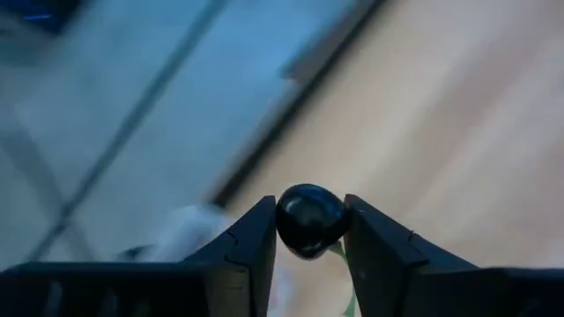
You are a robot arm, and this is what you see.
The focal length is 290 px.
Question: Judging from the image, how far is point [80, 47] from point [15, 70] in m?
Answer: About 0.67 m.

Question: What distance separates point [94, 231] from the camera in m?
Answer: About 1.51 m.

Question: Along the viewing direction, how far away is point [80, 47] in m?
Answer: About 1.88 m.

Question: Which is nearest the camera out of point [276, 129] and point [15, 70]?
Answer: Point [276, 129].

